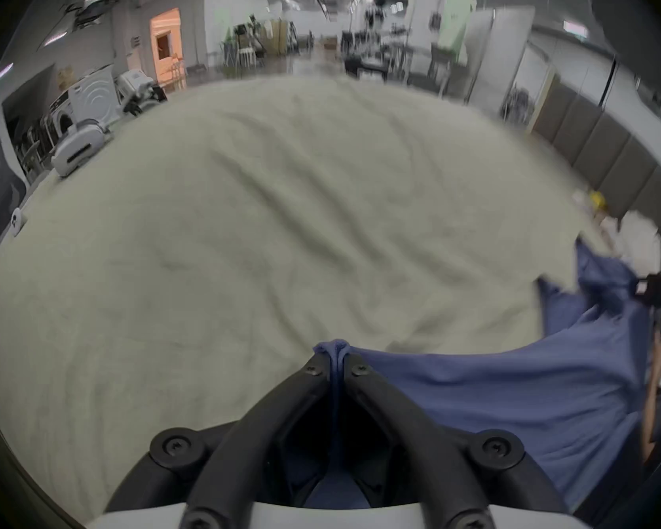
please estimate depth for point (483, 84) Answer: approximately 1804mm
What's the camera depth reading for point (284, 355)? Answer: approximately 135mm
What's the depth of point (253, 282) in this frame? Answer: approximately 160mm
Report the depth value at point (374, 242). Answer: approximately 192mm
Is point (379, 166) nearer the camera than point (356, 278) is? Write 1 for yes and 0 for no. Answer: 0
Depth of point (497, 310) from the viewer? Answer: approximately 167mm
